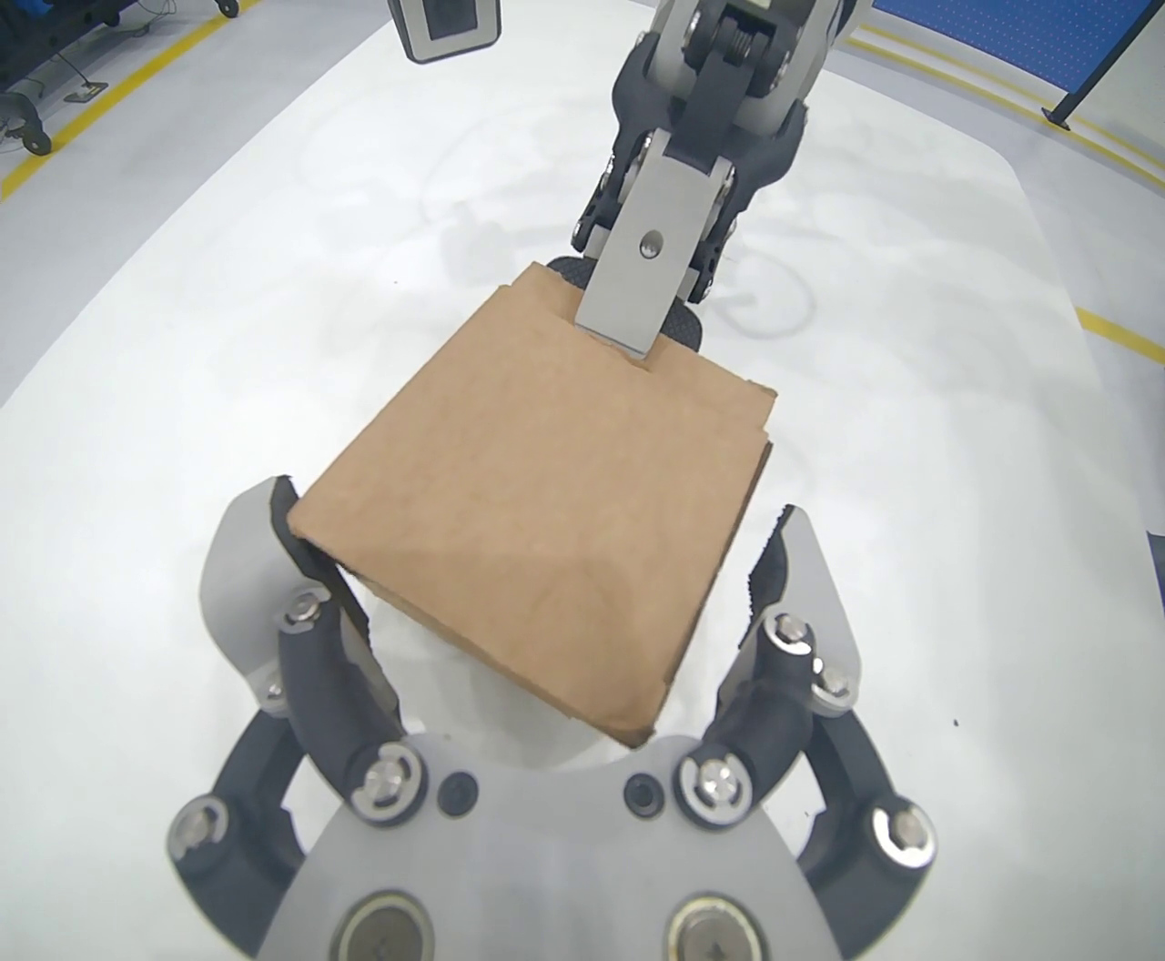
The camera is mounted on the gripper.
In reality, the carton is 3.4 inches wide.
The camera sees the carton at a depth of 3.9 inches.
